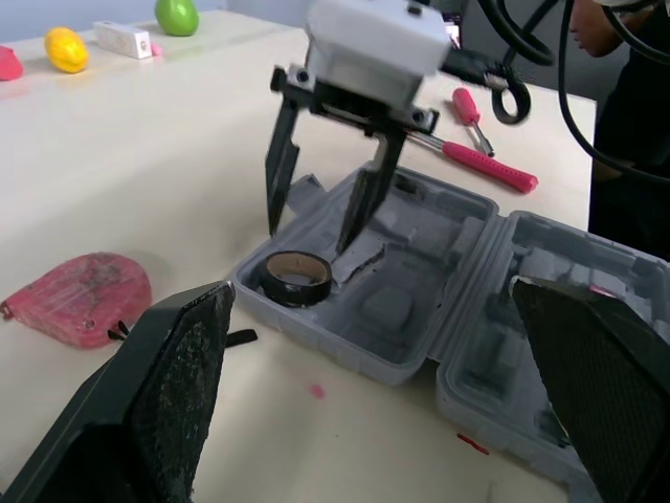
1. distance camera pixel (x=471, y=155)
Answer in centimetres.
41.2cm from the camera.
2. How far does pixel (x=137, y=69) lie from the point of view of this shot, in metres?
0.538m.
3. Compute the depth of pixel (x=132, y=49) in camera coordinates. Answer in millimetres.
Around 560mm.
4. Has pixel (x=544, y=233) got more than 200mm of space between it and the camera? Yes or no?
yes
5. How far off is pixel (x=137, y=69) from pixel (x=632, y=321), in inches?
Just about 24.5in.
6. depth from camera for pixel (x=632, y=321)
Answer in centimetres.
It's 7.0cm away.
